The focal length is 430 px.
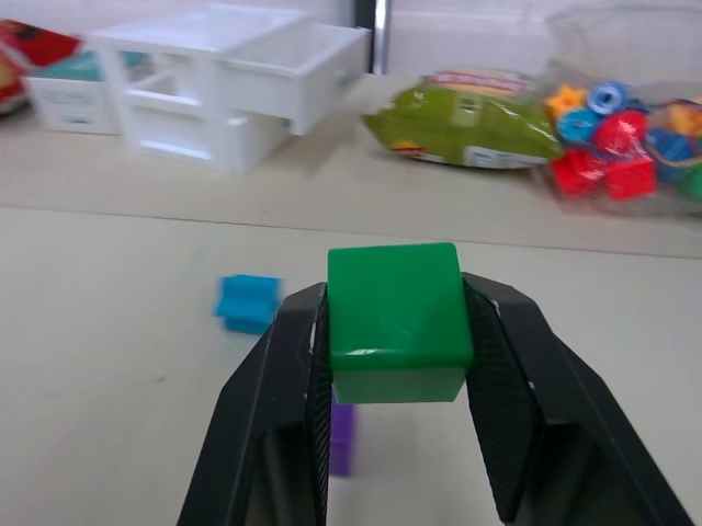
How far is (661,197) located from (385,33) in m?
0.598

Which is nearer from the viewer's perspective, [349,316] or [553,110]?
[349,316]

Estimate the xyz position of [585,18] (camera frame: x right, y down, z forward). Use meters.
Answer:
(0.248, -0.256, 0.450)

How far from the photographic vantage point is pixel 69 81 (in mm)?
443

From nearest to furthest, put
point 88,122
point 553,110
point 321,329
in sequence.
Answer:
point 321,329, point 553,110, point 88,122

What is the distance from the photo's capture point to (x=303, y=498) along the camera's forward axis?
64 millimetres

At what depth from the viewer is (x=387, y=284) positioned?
91mm

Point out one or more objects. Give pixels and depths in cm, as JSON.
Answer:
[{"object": "dark green block", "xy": [397, 317], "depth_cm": 8.7}]

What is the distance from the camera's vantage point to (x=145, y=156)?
427mm

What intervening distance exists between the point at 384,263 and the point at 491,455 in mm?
42

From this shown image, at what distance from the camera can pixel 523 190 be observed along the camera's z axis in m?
0.379

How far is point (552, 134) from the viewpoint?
0.362 metres

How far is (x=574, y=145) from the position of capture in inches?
14.08

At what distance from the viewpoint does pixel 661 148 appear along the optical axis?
1.106ft

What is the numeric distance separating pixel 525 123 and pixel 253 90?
236 mm

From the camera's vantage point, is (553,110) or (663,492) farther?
(553,110)

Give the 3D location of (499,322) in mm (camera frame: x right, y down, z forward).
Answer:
(24, 10, 71)

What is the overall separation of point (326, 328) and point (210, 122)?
0.365 meters
